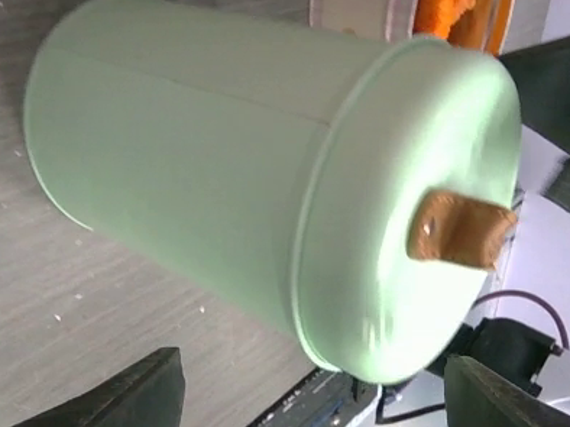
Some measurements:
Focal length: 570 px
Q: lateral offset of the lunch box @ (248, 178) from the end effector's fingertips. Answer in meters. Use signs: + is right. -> -0.017
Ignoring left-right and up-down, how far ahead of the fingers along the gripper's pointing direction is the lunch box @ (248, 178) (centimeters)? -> 3.8
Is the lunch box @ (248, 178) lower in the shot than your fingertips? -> no
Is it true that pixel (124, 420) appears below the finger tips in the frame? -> yes
